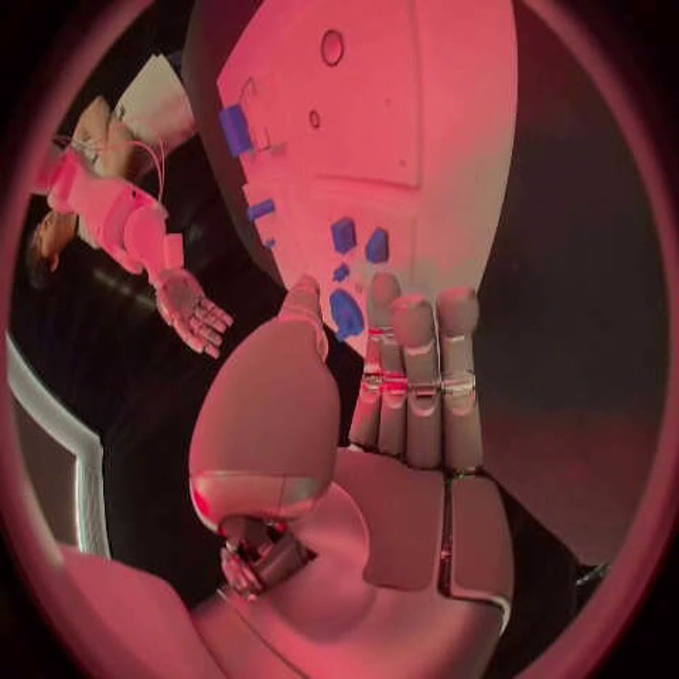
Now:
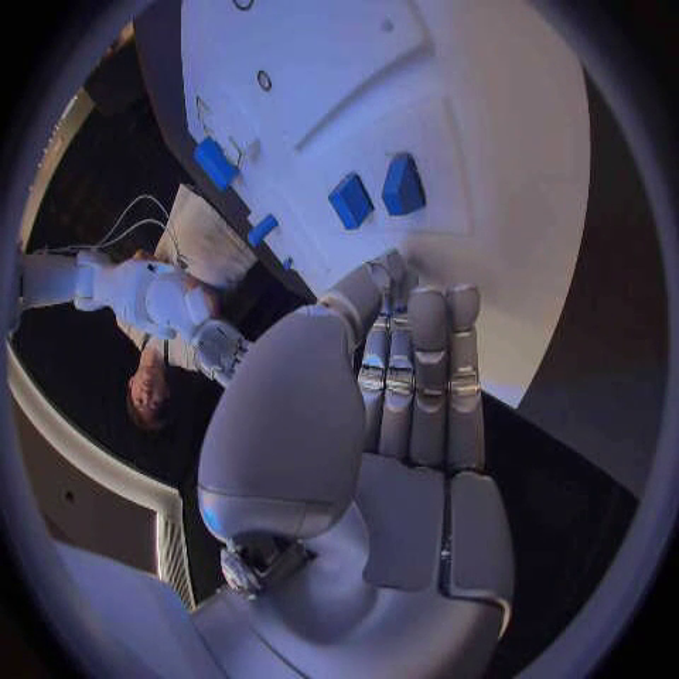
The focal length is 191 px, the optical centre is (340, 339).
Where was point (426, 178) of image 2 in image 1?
[392, 250]
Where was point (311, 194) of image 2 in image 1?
[314, 210]
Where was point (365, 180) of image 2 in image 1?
[357, 229]
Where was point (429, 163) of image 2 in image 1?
[396, 243]
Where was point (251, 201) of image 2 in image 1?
[253, 176]
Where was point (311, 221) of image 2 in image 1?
[305, 226]
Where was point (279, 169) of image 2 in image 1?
[295, 176]
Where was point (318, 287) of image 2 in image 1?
[288, 274]
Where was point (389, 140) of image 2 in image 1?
[379, 218]
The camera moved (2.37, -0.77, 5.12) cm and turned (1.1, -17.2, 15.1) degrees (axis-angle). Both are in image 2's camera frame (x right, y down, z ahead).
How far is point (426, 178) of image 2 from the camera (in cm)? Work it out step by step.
Match in image 1: (392, 250)
Lens distortion: too large to triangulate
Depth: about 6.7 cm
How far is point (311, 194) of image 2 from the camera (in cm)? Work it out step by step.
Match in image 1: (314, 210)
Lens distortion: too large to triangulate
Depth: about 13.4 cm
